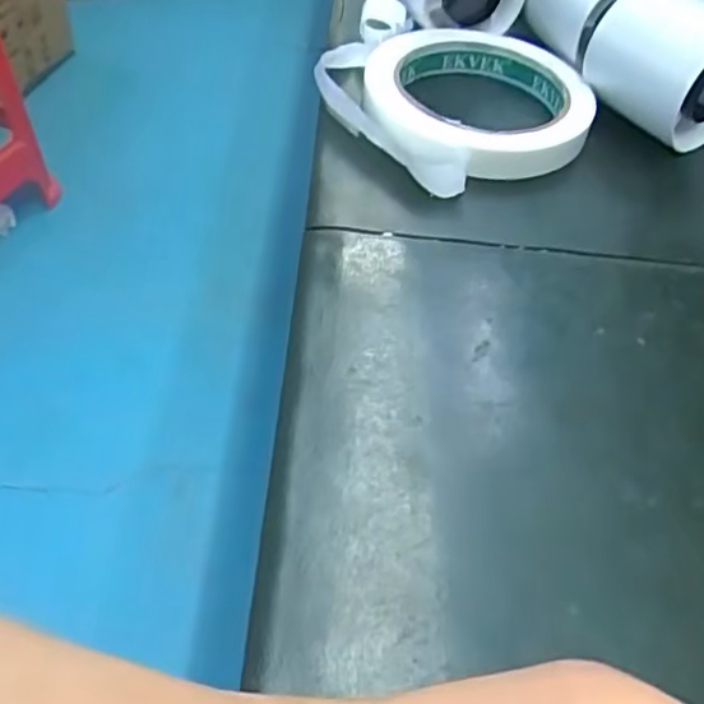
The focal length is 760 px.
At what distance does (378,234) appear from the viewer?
0.290 metres

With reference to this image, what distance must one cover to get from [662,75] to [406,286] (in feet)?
0.555

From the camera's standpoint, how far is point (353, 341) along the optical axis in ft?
0.832

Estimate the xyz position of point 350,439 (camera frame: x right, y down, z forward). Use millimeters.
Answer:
(-1, 26, 228)

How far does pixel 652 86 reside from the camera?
340 millimetres

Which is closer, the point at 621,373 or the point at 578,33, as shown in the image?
the point at 621,373

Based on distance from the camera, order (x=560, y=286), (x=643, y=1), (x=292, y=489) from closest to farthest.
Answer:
(x=292, y=489) < (x=560, y=286) < (x=643, y=1)

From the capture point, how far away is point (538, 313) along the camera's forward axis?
0.896 feet

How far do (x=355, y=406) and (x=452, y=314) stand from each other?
0.053 metres

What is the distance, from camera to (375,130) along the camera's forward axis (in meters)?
0.327

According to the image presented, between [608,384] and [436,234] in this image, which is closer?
[608,384]

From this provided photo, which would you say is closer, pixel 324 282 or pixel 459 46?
pixel 324 282

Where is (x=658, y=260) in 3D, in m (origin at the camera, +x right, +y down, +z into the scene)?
(0.121, -0.036, 0.298)

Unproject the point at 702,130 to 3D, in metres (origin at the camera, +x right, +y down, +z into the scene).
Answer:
(0.163, -0.103, 0.348)

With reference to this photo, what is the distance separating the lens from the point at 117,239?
1.362 meters

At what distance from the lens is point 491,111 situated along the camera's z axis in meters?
0.378

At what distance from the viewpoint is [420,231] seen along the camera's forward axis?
0.973 feet

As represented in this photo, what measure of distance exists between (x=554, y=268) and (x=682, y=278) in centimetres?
5.0

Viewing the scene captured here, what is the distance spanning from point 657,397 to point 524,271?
0.069 metres

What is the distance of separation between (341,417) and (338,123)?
15.9 centimetres

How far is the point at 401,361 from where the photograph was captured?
251 millimetres

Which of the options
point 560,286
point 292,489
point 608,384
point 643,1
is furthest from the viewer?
point 643,1

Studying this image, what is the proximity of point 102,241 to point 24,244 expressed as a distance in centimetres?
12.9
